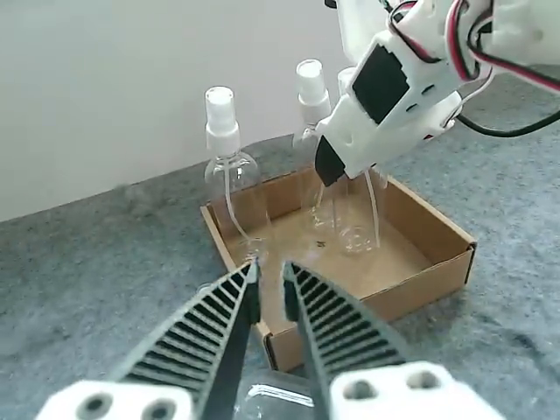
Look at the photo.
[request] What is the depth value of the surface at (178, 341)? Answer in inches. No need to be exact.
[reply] 4in.
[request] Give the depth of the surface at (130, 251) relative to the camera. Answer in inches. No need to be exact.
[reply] 14in.
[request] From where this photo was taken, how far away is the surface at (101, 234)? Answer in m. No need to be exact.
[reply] 0.39m.
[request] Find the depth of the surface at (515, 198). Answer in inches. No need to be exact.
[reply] 14in.
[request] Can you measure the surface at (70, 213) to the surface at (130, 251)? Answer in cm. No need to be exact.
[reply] 12cm.
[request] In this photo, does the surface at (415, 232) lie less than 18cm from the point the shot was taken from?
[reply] No.
